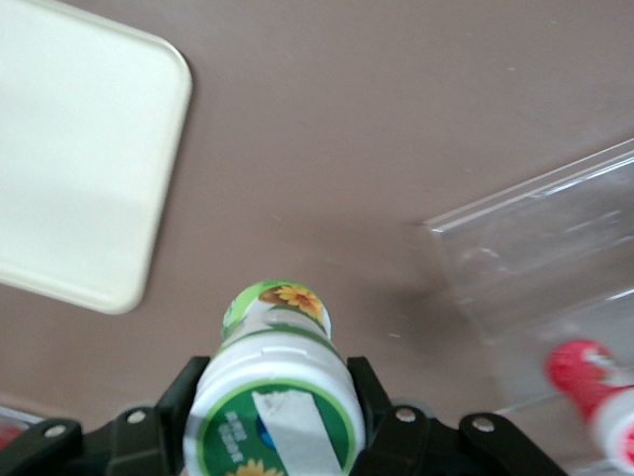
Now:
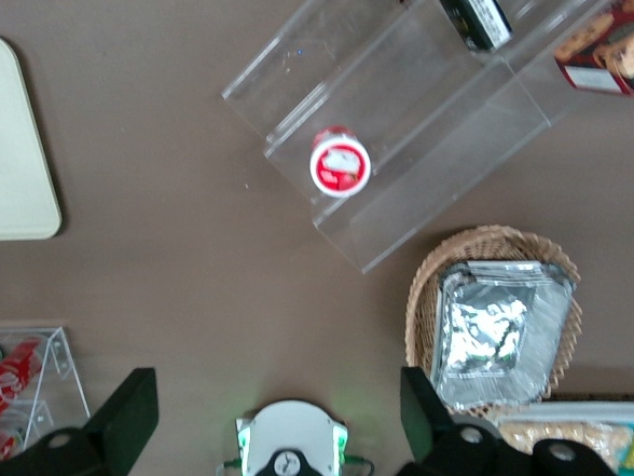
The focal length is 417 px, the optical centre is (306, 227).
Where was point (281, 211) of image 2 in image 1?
[422, 376]
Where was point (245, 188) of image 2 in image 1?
[393, 337]
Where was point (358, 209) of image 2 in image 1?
[510, 404]
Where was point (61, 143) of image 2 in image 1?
[190, 203]
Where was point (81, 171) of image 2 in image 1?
[197, 245]
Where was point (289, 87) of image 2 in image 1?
[503, 246]
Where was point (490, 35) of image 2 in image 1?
out of view
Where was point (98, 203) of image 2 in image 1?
[198, 291]
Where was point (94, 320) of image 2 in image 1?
hidden
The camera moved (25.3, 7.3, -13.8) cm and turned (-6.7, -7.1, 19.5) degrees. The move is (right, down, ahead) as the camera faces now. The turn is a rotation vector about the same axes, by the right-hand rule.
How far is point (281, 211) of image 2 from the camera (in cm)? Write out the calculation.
In image 1: (422, 376)
Lens distortion: small
With the camera's turn undone = (422, 376) rotated by (6.7, 7.1, -19.5) degrees = (511, 273)
Disparity in x = 511 - 281 = 230 px
Pixels from centre = 511 - 306 = 205 px
Depth = (focal length * move right - pixels from centre * move ahead) / disparity = (417 * 25.3 - 205 * (-13.8)) / 230 = (10550.1 - (-2829)) / 230 = 13379.1 / 230 = 58.2 cm
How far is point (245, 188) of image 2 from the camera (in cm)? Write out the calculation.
In image 1: (393, 337)
Lens distortion: small
With the camera's turn undone = (393, 337) rotated by (6.7, 7.1, -19.5) degrees = (470, 246)
Disparity in x = 470 - 245 = 225 px
Pixels from centre = 470 - 306 = 164 px
Depth = (focal length * move right - pixels from centre * move ahead) / disparity = (417 * 25.3 - 164 * (-13.8)) / 225 = (10550.1 - (-2263.2)) / 225 = 12813.3 / 225 = 56.9 cm
